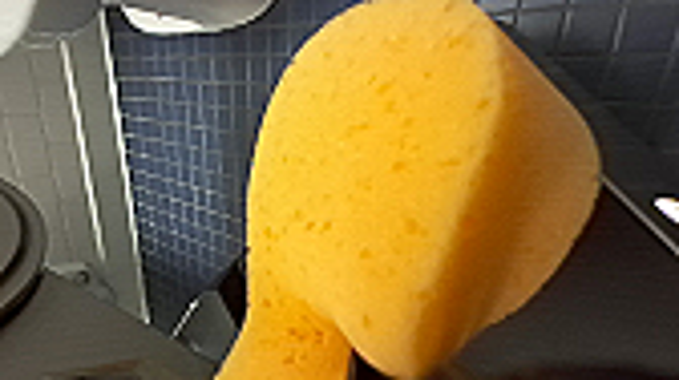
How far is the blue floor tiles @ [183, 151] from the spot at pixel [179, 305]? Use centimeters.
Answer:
51.0 cm
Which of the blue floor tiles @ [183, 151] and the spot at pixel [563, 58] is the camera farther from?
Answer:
The blue floor tiles @ [183, 151]
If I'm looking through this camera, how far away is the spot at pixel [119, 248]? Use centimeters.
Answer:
112.0 cm
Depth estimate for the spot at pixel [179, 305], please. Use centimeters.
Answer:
110.3 cm
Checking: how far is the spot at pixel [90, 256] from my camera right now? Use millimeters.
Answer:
1058 mm
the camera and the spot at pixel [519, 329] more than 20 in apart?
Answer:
No
